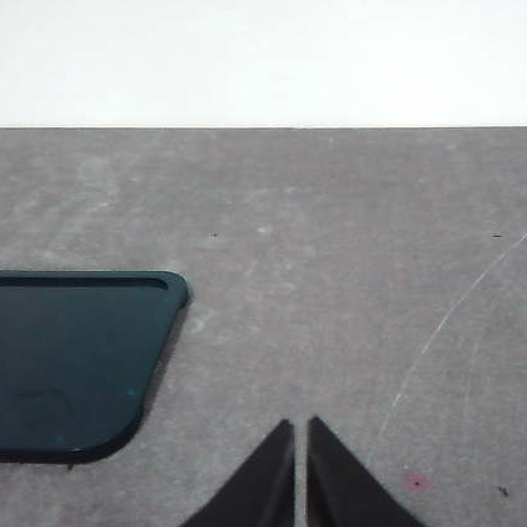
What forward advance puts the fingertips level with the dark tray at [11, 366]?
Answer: approx. 18.0 centimetres
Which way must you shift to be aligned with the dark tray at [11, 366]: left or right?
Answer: left
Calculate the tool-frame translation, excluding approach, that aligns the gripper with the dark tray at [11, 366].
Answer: 16.0 centimetres to the left / 7.7 centimetres down
